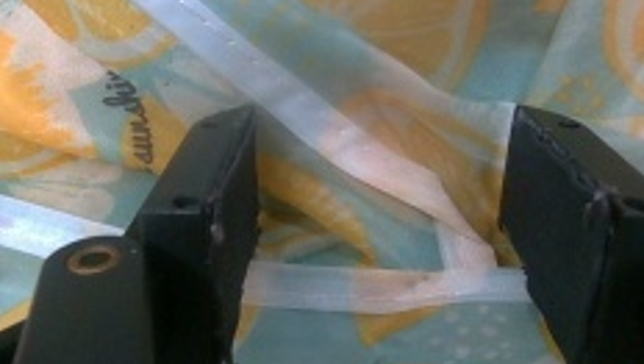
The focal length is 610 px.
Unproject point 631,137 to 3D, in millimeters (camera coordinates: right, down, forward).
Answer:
(51, -7, 99)

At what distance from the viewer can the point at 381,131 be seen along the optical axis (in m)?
0.10

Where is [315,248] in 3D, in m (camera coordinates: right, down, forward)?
(-0.001, 0.011, 0.099)

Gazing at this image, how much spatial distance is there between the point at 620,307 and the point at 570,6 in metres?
0.06

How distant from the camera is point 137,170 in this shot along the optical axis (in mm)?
104

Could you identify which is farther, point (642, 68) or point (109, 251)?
point (642, 68)

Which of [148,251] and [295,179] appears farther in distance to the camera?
[295,179]

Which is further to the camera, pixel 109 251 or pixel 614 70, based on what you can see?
pixel 614 70

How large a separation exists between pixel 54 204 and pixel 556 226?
0.08 metres

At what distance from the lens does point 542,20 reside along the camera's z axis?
10.6cm

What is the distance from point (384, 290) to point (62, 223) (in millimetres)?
52

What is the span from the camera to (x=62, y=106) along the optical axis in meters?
0.10

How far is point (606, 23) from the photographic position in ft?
0.35

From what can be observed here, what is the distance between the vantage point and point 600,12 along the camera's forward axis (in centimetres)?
10.8

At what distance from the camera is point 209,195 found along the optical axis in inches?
2.83

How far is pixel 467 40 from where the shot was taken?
0.10 meters

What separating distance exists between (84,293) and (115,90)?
0.05 metres

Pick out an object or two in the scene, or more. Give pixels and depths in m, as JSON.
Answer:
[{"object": "cloth", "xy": [345, 284], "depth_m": 0.093}]
